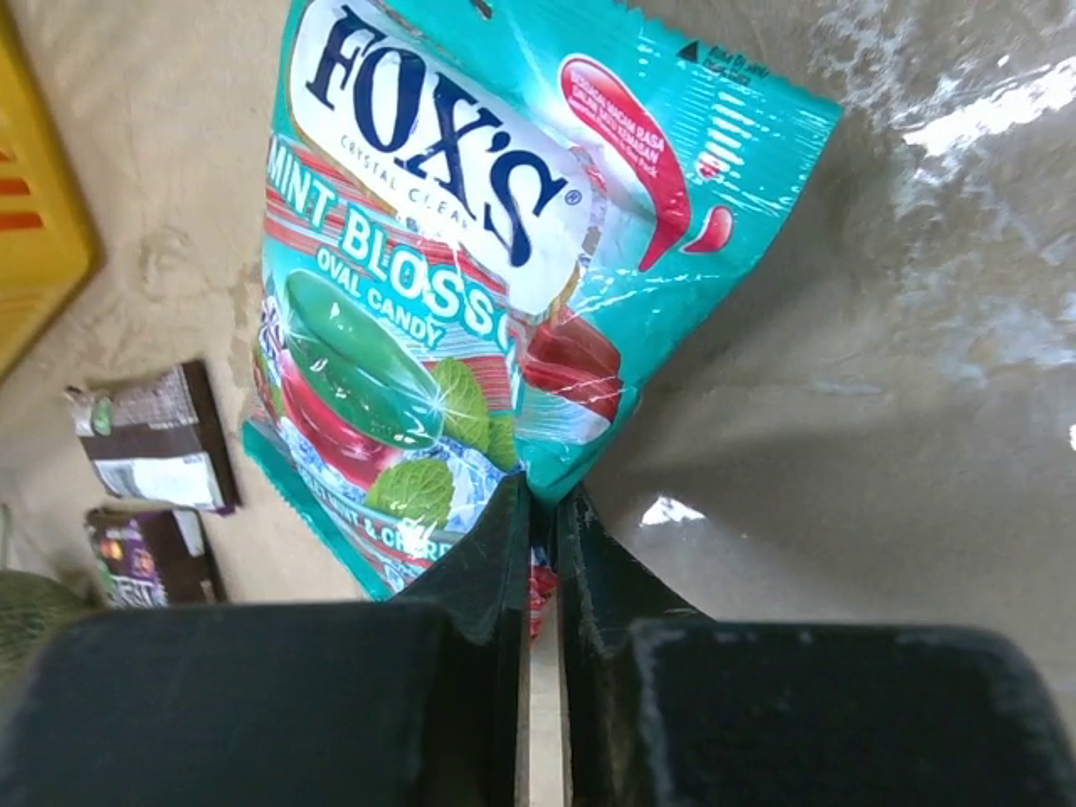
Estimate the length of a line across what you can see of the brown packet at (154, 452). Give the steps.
Real size ≈ 5.1 cm
Endpoints: (137, 380), (166, 501)
Apparent size = sqrt((166 - 137)^2 + (501 - 380)^2) = 124 px
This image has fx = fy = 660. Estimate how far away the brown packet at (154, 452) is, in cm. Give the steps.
Distance = focal length * real size / apparent size = 660 * 5.1 / 124 = 27.1 cm
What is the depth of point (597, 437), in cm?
11.9
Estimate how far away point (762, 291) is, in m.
0.13
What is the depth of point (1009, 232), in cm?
10.3
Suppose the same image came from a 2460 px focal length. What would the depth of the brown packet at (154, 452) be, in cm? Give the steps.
Distance = focal length * real size / apparent size = 2460 * 5.1 / 124 = 101.2 cm
